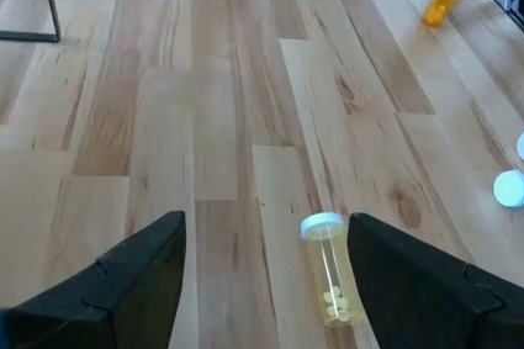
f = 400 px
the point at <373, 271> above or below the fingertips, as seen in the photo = Below
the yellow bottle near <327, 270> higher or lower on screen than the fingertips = Lower
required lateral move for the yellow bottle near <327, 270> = Right
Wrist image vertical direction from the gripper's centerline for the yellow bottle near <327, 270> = Down
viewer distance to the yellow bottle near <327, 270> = 25 cm
